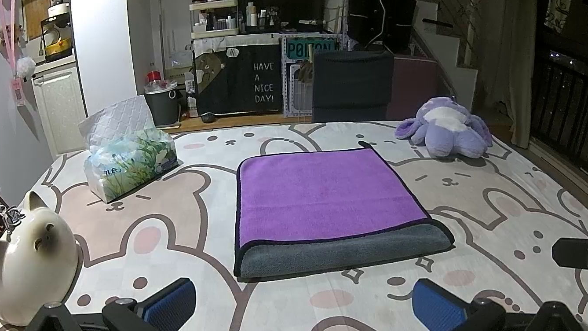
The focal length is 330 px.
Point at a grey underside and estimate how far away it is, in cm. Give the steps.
Pixel: (341, 251)
Opposite edges: (342, 239), (346, 268)
Span in the image = sqrt((346 - 342)**2 + (268 - 239)**2) = 29 px
Actual span ~ 3.8 cm
Depth = focal length * actual span / span in the image = 330 * 3.8 / 29 = 43.2 cm
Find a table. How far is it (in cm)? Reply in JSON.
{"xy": [199, 235], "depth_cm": 45.1}
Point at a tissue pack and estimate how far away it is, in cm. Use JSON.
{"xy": [129, 156], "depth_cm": 52.0}
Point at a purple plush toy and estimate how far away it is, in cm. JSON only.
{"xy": [450, 134], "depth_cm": 64.0}
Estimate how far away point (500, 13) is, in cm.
233.6
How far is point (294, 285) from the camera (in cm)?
38.0
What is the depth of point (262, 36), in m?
1.98
